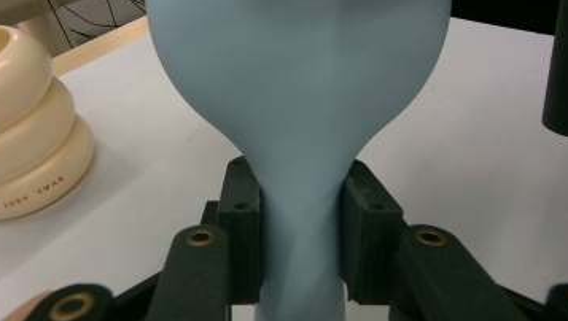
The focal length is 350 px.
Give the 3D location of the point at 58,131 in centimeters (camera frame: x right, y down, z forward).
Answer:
(-14.9, -1.9, 21.9)

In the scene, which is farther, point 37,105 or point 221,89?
point 37,105

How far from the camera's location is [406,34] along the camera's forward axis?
6.8cm

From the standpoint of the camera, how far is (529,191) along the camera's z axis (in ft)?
0.765

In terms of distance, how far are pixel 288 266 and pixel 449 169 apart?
0.659 ft

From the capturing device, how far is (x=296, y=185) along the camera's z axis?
0.078m

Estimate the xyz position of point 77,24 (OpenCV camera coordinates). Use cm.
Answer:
(-93.7, -61.6, 150.2)

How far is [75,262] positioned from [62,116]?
0.316ft

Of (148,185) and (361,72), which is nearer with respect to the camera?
(361,72)

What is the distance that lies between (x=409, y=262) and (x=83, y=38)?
6.139ft

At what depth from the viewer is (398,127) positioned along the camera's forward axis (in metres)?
0.280

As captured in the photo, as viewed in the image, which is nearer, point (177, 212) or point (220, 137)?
point (177, 212)

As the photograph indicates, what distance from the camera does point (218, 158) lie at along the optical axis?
265mm

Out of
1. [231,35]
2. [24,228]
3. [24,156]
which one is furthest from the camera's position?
[24,228]

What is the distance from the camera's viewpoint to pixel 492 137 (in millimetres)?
269

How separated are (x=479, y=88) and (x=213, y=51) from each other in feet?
1.018

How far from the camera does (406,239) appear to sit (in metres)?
0.069

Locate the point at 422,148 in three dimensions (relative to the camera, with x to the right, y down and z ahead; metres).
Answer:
(0.103, -0.009, 0.264)

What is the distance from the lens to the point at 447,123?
0.281m

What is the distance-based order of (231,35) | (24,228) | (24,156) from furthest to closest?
1. (24,228)
2. (24,156)
3. (231,35)

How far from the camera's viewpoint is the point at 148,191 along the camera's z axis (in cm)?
24.5

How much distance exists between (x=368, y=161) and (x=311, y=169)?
7.44 inches

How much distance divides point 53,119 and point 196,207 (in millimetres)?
109
